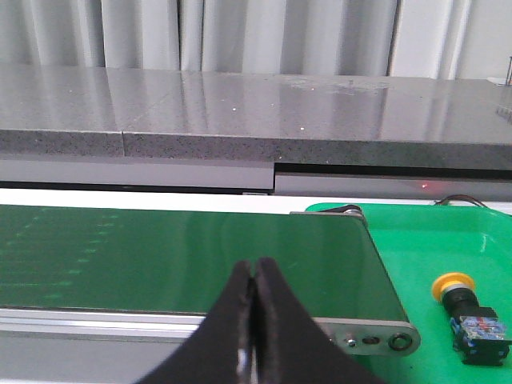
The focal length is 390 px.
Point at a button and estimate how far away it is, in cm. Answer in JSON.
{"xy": [468, 313], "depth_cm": 33.7}
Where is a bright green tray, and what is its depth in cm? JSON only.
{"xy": [432, 239], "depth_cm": 49.9}
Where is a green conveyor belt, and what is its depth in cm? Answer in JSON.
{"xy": [185, 260], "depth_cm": 33.6}
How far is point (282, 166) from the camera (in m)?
0.599
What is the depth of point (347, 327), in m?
0.270
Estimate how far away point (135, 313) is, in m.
0.279
